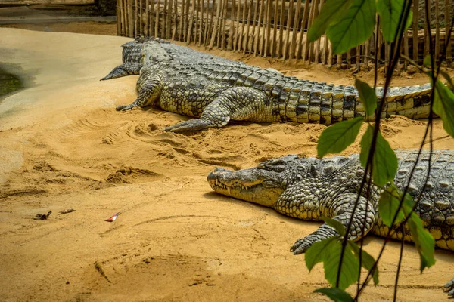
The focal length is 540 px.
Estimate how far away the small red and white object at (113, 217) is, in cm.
403.9
